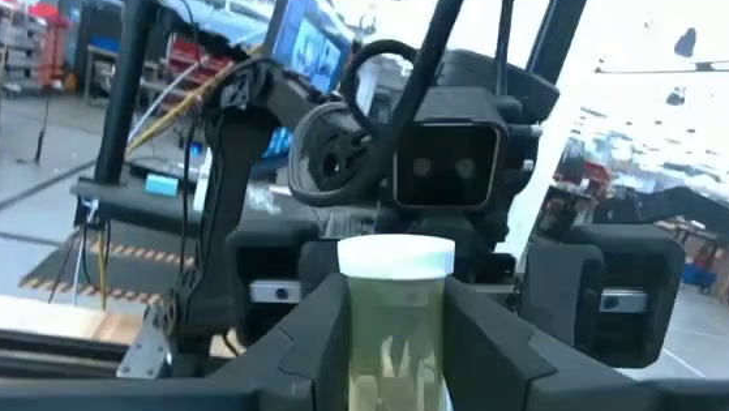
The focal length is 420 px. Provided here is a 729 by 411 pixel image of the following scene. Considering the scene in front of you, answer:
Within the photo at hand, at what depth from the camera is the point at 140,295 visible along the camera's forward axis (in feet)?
7.123

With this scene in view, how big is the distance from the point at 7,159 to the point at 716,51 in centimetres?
660.8

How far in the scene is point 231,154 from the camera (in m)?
0.498

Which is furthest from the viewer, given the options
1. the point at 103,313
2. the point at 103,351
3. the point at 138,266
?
the point at 138,266

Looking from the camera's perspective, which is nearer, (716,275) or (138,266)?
(138,266)

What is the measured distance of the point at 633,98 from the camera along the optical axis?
4.505 m

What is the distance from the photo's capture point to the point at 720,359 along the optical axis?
3.448 m

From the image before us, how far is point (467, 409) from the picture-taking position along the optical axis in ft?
0.263

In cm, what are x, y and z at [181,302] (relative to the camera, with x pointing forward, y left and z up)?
(55.4, 24.5, -12.9)

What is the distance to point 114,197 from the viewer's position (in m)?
0.825

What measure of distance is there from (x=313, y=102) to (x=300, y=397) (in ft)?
1.240

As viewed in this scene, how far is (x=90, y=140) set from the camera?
4803 mm

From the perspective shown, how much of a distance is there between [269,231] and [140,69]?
811 mm

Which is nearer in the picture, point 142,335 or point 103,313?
point 142,335

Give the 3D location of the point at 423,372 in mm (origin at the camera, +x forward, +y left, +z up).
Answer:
(91, -13, -36)

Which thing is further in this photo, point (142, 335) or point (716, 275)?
point (716, 275)

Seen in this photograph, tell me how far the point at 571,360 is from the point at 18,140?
5.057m

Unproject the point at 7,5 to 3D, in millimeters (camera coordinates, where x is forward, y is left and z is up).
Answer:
(4107, 3525, 1967)

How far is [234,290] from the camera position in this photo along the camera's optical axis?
7.32 inches

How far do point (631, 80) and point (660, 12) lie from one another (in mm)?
653

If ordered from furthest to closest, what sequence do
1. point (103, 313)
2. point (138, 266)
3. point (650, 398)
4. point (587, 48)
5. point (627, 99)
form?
point (627, 99), point (587, 48), point (138, 266), point (103, 313), point (650, 398)

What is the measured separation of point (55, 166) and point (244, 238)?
174.88 inches

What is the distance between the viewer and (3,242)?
230.5 cm
